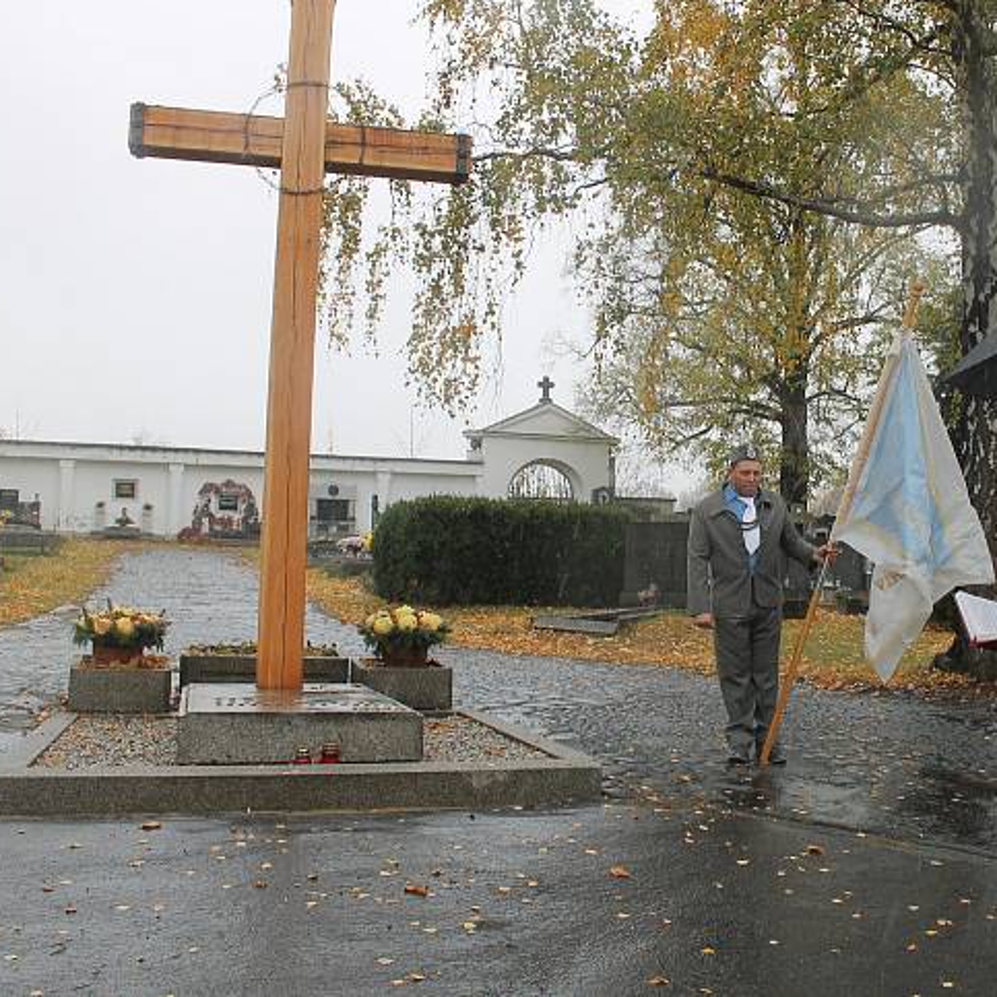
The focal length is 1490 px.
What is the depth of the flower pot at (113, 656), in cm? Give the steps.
Edge pixels: (90, 654), (142, 657)
Real span ~ 36.6 cm
Apparent span = sqrt((142 - 90)**2 + (657 - 654)**2) = 52 px
Depth = focal length * real span / apparent span = 1490 * 36.6 / 52 = 1048.7 cm
